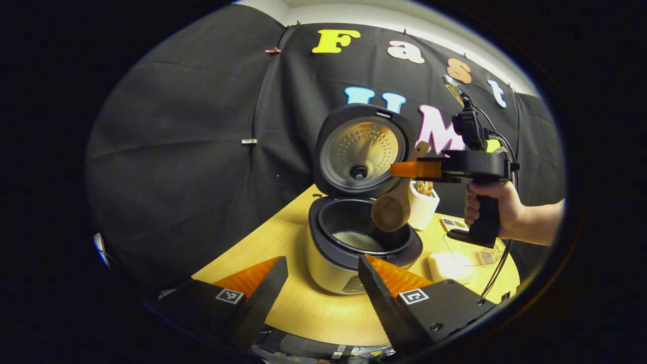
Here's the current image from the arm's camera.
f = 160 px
Prompt: From where this photo was taken, how far away is the surface at <293, 166> (inches)? Leave out the unit.
Response: 36.5

Prompt: From where the camera stands, is the surface at <338, 126> or the surface at <407, 80> closer?
Response: surface at <338, 126>

Prompt: Determine whether the surface at <249, 83> is positioned at a distance of less than 59 in from the camera.
Response: Yes

Prompt: Measure how much further back the surface at <220, 204> is relative to the surface at <436, 226>. Give it in inches. Leave out the unit.
Response: 5.6

Prompt: If you measured straight from the surface at <407, 80> to the surface at <293, 166> with a ruler, what would you get (inches)? Leave out the unit.
Response: 34.9

